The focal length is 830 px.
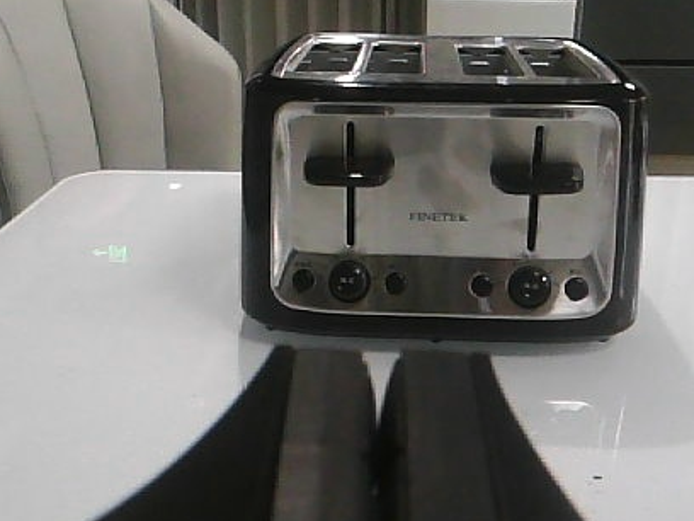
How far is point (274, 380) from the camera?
10.8cm

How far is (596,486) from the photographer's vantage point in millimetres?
418

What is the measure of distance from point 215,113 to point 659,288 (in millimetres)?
1148

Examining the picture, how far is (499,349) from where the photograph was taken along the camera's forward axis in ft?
1.810

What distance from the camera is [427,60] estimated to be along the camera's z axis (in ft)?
1.961

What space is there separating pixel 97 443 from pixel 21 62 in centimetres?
111.2

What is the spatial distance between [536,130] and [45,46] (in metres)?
1.172

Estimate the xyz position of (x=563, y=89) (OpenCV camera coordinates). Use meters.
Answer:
(0.130, -0.102, 0.490)

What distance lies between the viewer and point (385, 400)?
0.109 m

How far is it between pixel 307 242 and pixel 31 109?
1.037 metres

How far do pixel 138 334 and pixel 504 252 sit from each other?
0.828 feet

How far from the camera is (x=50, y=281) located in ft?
2.162

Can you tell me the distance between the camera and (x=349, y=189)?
516 mm

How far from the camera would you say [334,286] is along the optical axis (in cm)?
53.6

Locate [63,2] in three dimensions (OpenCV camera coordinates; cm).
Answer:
(-49.8, -45.4, 147.9)

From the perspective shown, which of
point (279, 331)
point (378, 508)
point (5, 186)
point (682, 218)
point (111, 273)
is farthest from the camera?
point (5, 186)

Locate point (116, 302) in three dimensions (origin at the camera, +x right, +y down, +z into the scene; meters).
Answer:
(-0.169, 0.030, 0.626)

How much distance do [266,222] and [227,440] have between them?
44.0 centimetres

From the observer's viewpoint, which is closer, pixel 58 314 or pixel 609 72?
pixel 609 72

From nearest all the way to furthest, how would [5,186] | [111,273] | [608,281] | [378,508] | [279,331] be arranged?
[378,508] < [608,281] < [279,331] < [111,273] < [5,186]

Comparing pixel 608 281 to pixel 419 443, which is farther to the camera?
pixel 608 281

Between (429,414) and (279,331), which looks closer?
(429,414)

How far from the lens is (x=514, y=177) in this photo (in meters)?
0.501
